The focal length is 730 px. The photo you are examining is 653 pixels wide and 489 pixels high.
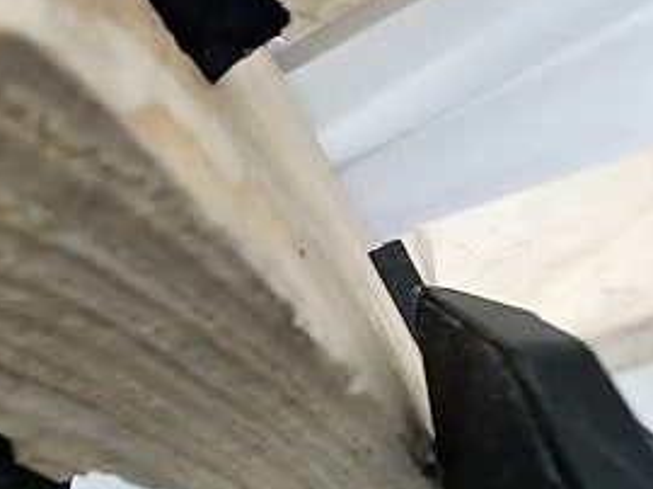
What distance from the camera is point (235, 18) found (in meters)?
0.062

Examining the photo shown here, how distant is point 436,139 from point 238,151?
0.498 feet

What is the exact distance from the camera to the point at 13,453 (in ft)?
0.209

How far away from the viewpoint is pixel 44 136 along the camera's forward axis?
4.7 centimetres

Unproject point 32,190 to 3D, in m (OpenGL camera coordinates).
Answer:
(-0.020, 0.004, -0.049)

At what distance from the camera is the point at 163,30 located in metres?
0.060

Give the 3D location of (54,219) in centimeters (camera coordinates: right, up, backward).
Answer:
(-1.9, 0.2, -5.0)

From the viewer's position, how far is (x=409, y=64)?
9.09 inches

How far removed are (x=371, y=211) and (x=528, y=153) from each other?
4.3 cm

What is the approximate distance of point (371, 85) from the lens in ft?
0.755

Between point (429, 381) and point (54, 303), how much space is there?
0.048 metres

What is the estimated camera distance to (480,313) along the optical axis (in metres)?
0.079

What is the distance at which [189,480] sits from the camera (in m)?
0.072

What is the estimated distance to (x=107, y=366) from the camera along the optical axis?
2.32 inches

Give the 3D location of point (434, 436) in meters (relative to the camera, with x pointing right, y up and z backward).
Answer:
(0.012, -0.023, -0.087)
